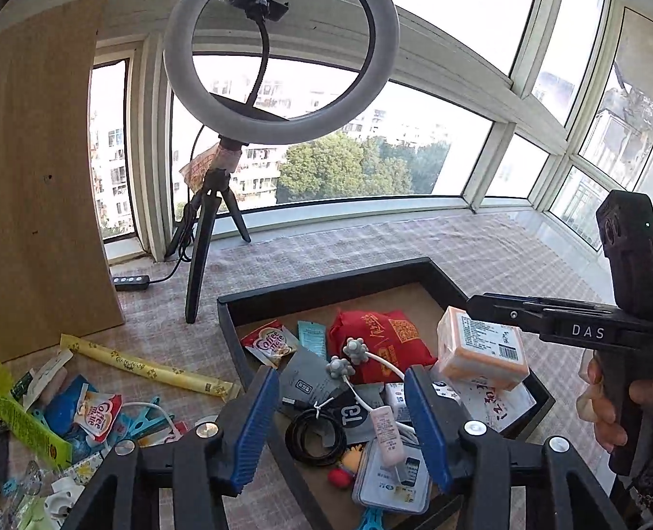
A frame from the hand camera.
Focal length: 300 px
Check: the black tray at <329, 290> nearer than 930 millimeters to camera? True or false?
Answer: True
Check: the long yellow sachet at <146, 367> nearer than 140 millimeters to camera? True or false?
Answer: False
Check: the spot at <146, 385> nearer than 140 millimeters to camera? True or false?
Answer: False
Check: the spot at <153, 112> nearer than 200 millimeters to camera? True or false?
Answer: False
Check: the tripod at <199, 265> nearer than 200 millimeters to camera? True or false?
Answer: False
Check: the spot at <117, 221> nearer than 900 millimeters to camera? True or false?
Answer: True
